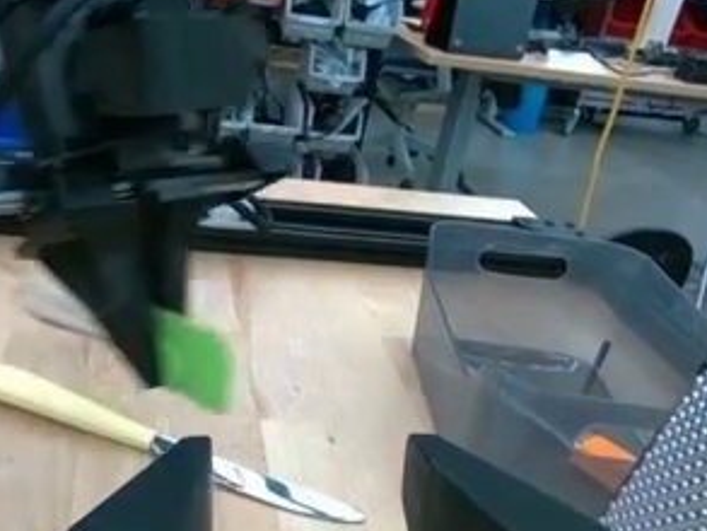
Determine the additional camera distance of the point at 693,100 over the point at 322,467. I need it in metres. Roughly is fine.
about 2.03m

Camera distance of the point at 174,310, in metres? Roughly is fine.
about 0.31m

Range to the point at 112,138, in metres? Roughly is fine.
about 0.28m

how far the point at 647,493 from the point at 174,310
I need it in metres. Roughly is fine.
about 0.18m

